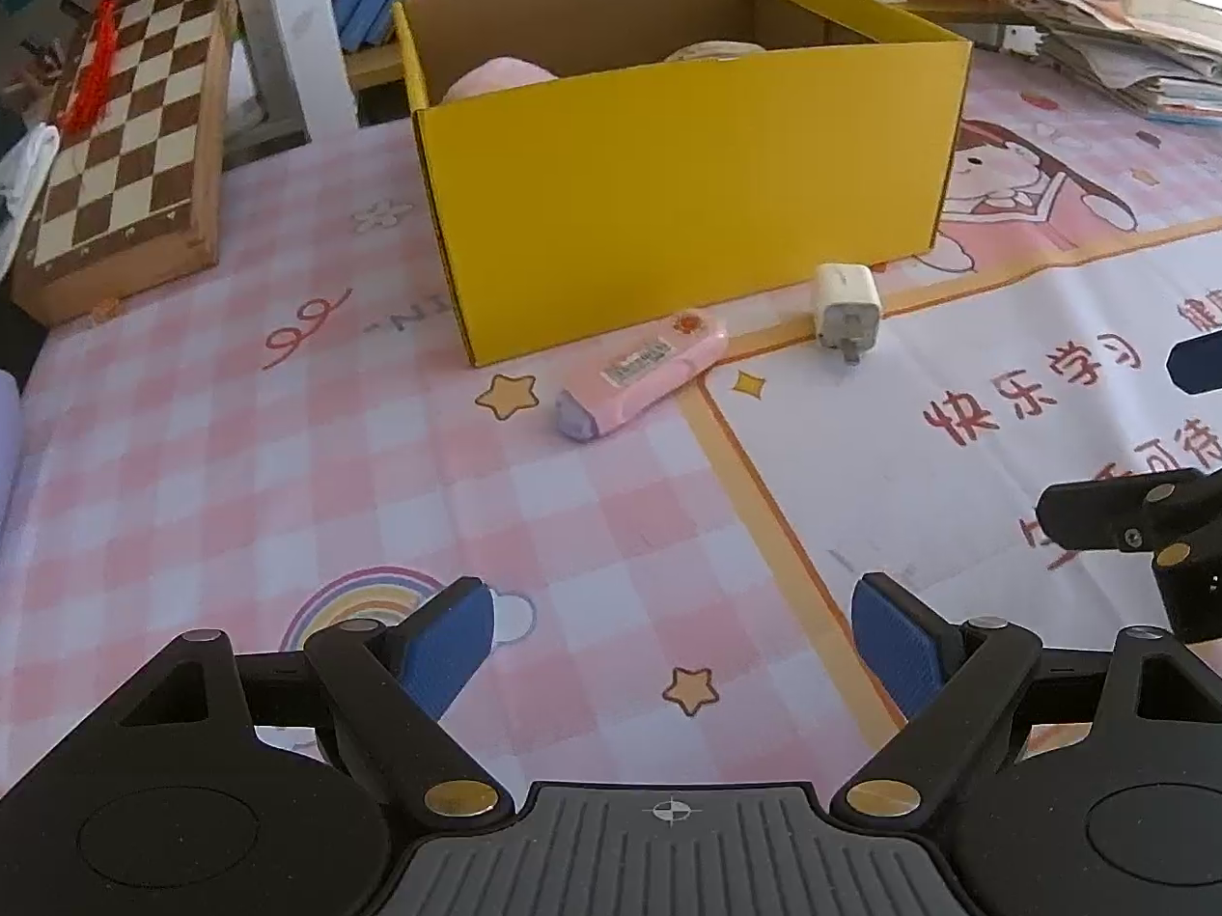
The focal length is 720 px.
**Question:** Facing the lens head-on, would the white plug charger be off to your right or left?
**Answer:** Left

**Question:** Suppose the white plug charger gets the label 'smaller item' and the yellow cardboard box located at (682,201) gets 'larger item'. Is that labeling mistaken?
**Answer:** No

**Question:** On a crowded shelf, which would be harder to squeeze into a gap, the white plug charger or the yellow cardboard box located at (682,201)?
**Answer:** The yellow cardboard box

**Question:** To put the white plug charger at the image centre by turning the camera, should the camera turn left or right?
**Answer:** Right

